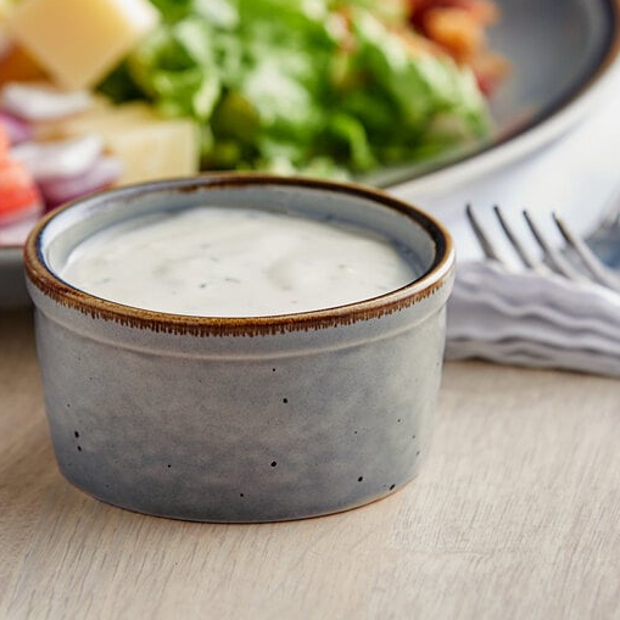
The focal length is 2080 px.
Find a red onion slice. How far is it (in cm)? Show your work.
Pixel: (43, 101)
Edges: (1, 99), (90, 105)
Apparent size = sqrt((90 - 1)^2 + (105 - 99)^2) = 89 px
Real size: about 2.0 cm
Distance = focal length * real size / apparent size = 2080 * 2.0 / 89 = 46.7 cm
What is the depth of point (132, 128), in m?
0.469
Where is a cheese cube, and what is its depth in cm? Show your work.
Pixel: (139, 140)
Edges: (46, 128), (197, 157)
Apparent size = sqrt((197 - 46)^2 + (157 - 128)^2) = 154 px
Real size: about 3.4 cm
Distance = focal length * real size / apparent size = 2080 * 3.4 / 154 = 45.9 cm
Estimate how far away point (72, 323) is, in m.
0.324
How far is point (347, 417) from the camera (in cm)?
32.4
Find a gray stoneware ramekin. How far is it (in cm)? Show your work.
Pixel: (241, 372)
Edges: (44, 375), (439, 364)
Apparent size = sqrt((439 - 44)^2 + (375 - 364)^2) = 395 px
Real size: about 6.2 cm
Distance = focal length * real size / apparent size = 2080 * 6.2 / 395 = 32.6 cm
